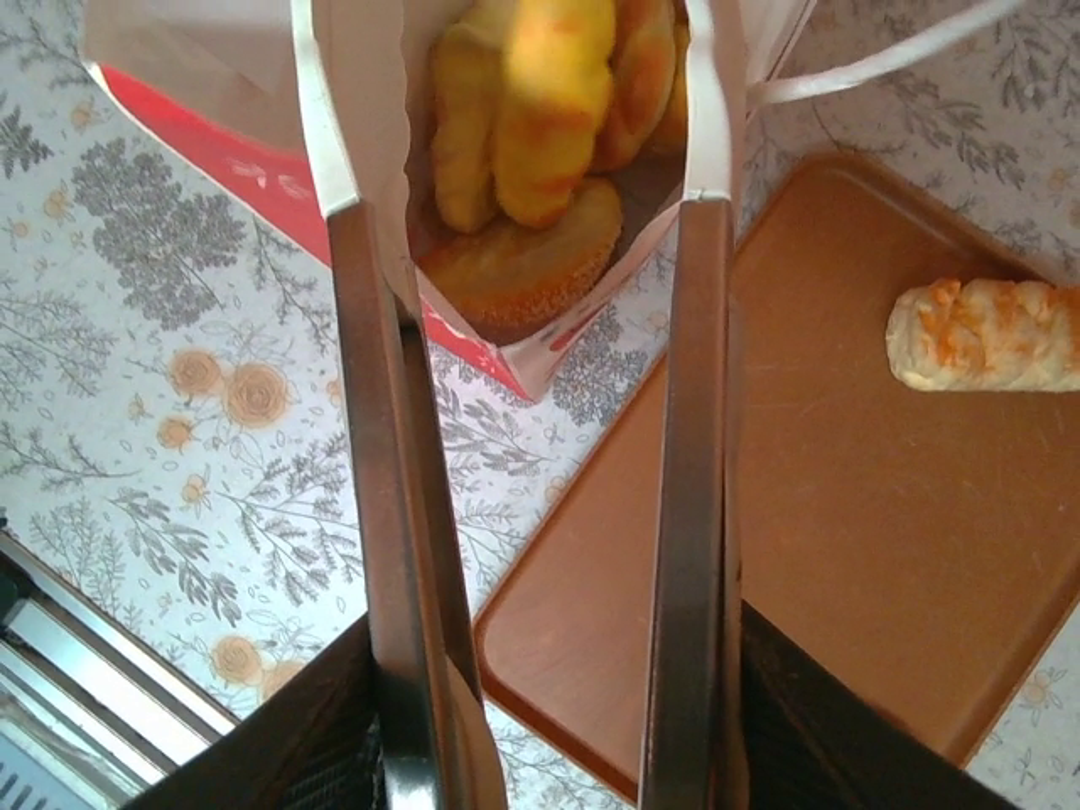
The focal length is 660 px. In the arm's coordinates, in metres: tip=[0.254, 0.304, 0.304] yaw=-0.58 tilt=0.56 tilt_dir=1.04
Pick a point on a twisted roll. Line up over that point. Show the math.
Twisted roll: at (984, 333)
Going straight down, the gripper lands at: (565, 511)
Offset right in the image ≈ 0.220 m
Offset up in the image ≈ 0.093 m
Image right, in the arm's axes = (cos(yaw), sin(yaw)) = (cos(-0.58), sin(-0.58)) = (0.836, -0.548)
Image up, in the arm's axes = (-sin(yaw), cos(yaw)) = (0.548, 0.836)
Move = offset right * image right + offset up * image up = 0.220 * (0.836, -0.548) + 0.093 * (0.548, 0.836) = (0.235, -0.043) m
Target = tip + move = (0.254, 0.304) + (0.235, -0.043) = (0.489, 0.261) m
Length of the move = sqrt(0.235^2 + (-0.043)^2) = 0.239 m
Lined up before moving (within 0.02 m)? 0.239 >= 0.02, so no
